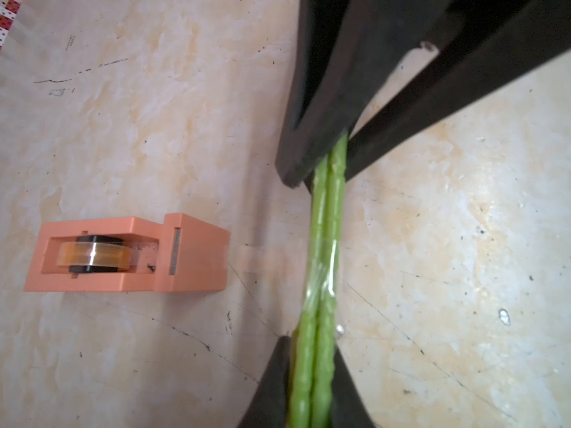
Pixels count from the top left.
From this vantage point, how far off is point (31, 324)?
23.6 cm
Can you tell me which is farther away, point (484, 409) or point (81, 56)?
Point (81, 56)
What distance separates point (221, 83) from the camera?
24.3 cm
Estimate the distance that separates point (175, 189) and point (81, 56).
24.0 cm
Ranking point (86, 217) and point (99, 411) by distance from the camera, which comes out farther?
Point (86, 217)
